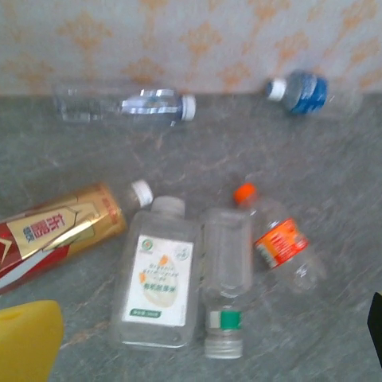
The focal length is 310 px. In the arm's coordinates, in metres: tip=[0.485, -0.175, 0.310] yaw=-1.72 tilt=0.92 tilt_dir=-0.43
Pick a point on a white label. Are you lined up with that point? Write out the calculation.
White label: at (157, 274)
Going straight down, the gripper lands at: (133, 324)
Gap right in the picture ≈ 0.021 m
Gap up in the picture ≈ 0.048 m
Picture right, in the arm's axes = (cos(yaw), sin(yaw)) = (cos(-1.72), sin(-1.72)) = (-0.149, -0.989)
Picture up, in the arm's axes = (-sin(yaw), cos(yaw)) = (0.989, -0.149)
Move = gap right × picture right + gap up × picture up = 0.021 × (-0.149, -0.989) + 0.048 × (0.989, -0.149) = (0.044, -0.028) m
Goal = tip + move = (0.485, -0.175) + (0.044, -0.028) = (0.529, -0.203) m
Distance to move = √(0.044² + (-0.028)²) = 0.052 m
Lined up (within 0.02 m)? 0.052 ≥ 0.02, so no
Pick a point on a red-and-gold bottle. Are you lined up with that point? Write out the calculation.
Red-and-gold bottle: at (43, 235)
Going straight down, the gripper lands at: (133, 324)
Gap right in the picture ≈ -0.092 m
Gap up in the picture ≈ 0.078 m
Picture right, in the arm's axes = (cos(yaw), sin(yaw)) = (cos(-1.72), sin(-1.72)) = (-0.149, -0.989)
Picture up, in the arm's axes = (-sin(yaw), cos(yaw)) = (0.989, -0.149)
Move = gap right × picture right + gap up × picture up = -0.092 × (-0.149, -0.989) + 0.078 × (0.989, -0.149) = (0.091, 0.079) m
Goal = tip + move = (0.485, -0.175) + (0.091, 0.079) = (0.576, -0.096) m
Distance to move = √(0.091² + 0.079²) = 0.121 m
Lined up (within 0.02 m)? 0.121 ≥ 0.02, so no
